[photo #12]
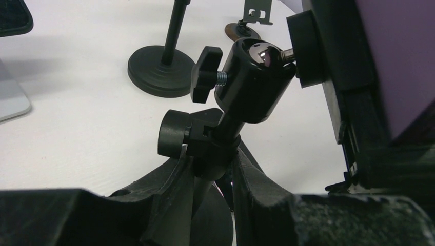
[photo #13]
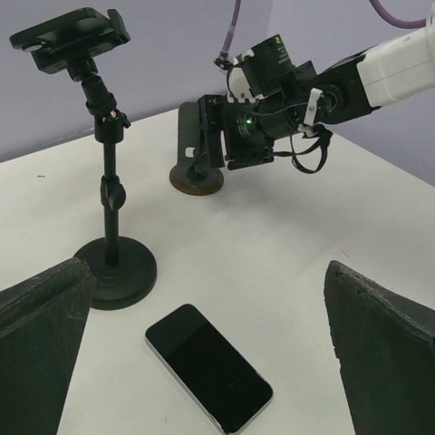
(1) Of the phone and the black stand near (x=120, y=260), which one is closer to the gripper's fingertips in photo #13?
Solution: phone
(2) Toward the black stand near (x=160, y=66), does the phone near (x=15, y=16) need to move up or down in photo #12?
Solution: down
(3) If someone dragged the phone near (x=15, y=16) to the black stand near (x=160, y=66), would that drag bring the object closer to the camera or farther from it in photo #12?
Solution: farther
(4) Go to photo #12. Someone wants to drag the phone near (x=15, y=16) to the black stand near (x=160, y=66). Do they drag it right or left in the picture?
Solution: right
